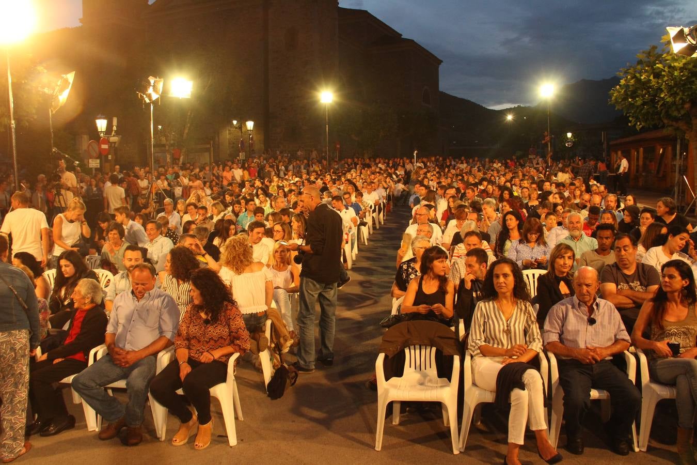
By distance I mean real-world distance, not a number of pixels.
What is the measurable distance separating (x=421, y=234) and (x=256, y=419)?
308 centimetres

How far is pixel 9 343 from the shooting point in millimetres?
4332

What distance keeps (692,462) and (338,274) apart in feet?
11.1

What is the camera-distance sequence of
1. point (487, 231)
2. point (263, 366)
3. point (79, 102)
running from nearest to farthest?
point (263, 366) < point (487, 231) < point (79, 102)

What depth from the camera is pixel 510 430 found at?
13.4ft

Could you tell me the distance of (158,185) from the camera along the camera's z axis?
19344 millimetres

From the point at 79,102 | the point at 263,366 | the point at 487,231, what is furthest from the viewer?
the point at 79,102

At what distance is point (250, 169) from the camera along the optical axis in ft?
86.7

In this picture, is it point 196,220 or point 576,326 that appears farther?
point 196,220

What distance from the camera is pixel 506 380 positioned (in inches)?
165

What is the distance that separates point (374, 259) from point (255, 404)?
763cm

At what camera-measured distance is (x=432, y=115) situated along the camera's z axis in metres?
50.5

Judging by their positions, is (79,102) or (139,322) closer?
(139,322)

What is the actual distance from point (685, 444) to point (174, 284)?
4.43 meters

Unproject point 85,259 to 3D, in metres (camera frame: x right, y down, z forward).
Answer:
(-3.48, 0.35, 8.11)

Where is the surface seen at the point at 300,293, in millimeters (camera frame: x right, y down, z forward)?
(-478, 601, 6066)

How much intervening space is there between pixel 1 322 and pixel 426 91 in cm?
5119

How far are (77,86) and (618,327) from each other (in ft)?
132

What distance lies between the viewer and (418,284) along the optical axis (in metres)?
5.16

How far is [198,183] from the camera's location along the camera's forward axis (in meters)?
16.8

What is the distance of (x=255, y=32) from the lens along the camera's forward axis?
40.3m

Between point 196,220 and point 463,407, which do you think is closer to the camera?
point 463,407

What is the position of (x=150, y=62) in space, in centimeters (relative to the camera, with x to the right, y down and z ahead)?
(-1277, -1097, 3950)
